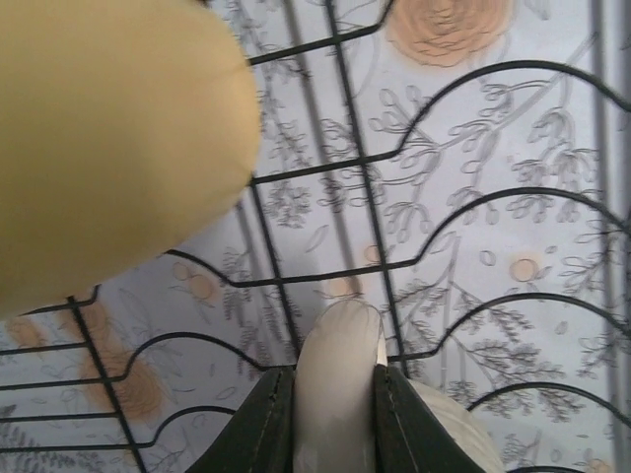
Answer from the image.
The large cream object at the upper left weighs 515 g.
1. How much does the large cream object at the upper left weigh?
515 g
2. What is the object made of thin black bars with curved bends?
It is a black wire rack.
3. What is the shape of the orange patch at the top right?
Roughly round
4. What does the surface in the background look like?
White with a leafy, floral pattern
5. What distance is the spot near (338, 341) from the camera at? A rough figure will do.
9 cm
